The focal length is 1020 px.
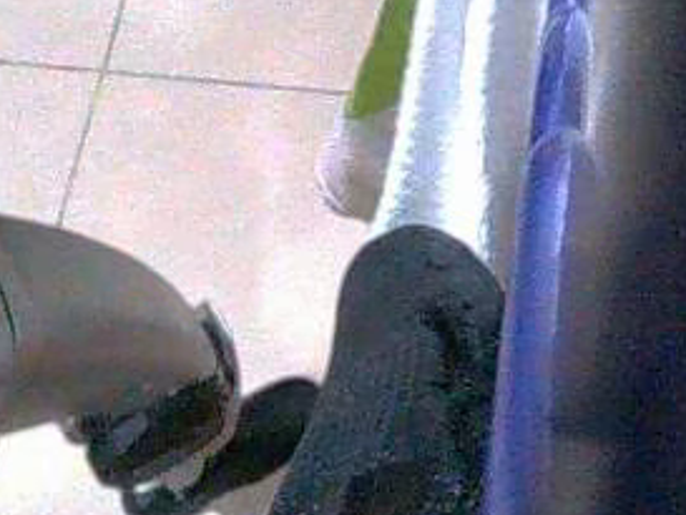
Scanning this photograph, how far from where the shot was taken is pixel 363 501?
6.3 centimetres

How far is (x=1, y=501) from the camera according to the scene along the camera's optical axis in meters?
0.892

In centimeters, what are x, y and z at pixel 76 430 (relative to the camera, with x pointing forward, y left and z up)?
(53.2, 13.4, -8.7)

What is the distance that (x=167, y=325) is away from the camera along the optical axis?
0.496 meters

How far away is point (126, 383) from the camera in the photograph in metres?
0.468

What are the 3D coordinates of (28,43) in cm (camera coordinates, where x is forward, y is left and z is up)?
(100.9, 30.5, 21.0)

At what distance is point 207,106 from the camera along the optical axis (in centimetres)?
94.4

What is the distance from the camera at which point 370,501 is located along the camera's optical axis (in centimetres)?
6.3

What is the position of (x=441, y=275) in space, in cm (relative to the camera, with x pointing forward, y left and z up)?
(7.9, -0.8, -0.1)

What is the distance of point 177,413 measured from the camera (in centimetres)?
52.6

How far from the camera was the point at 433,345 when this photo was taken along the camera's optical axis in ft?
0.238

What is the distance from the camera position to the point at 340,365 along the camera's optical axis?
73 mm
